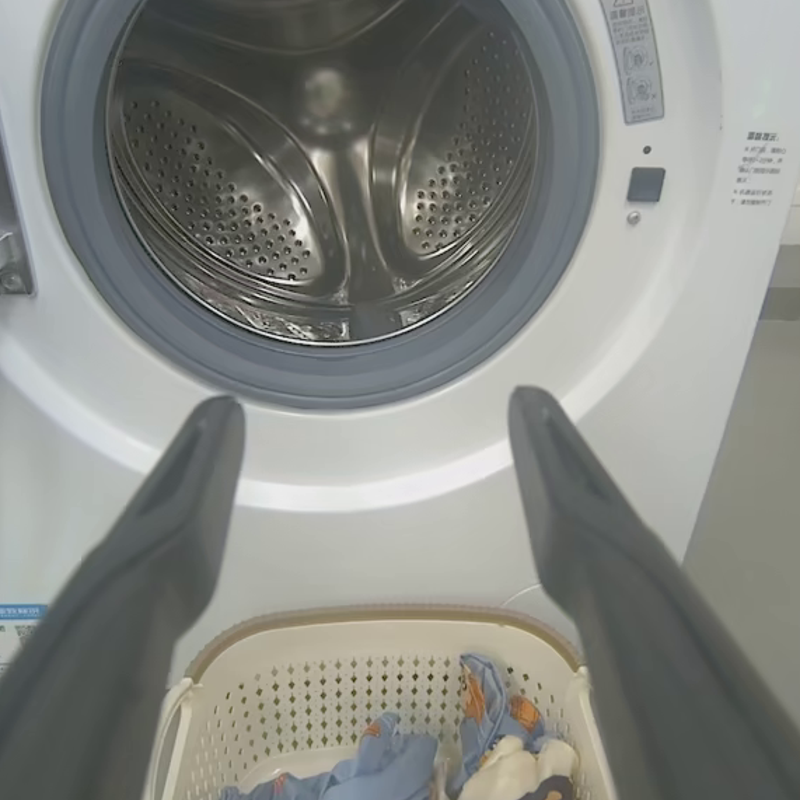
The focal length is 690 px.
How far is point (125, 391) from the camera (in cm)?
47.6
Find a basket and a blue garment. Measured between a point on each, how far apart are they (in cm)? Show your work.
Basket: pixel (279, 697), depth ≈ 55.0 cm
Blue garment: pixel (498, 718), depth ≈ 51.2 cm
Gap across the image ≈ 17.0 cm
Depth gap = 55.0 - 51.2 = 3.8 cm
Total distance = √(gap across the image² + depth gap²) = √(17.0² + 3.8²) = 17.4 cm
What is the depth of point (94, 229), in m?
0.423
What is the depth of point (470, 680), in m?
0.525
